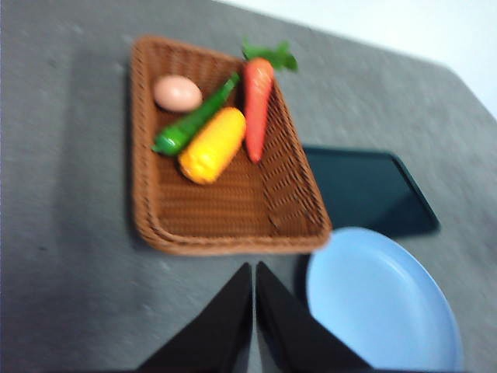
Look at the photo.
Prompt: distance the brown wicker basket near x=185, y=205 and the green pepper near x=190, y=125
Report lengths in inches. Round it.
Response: Approx. 4 inches.

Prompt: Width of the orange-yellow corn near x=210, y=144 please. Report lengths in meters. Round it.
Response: Approx. 0.05 meters.

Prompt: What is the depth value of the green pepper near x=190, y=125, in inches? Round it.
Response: Approx. 16 inches.

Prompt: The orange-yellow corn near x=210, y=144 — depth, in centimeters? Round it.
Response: Approx. 38 centimeters.

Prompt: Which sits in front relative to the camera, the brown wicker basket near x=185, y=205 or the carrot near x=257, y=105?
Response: The brown wicker basket.

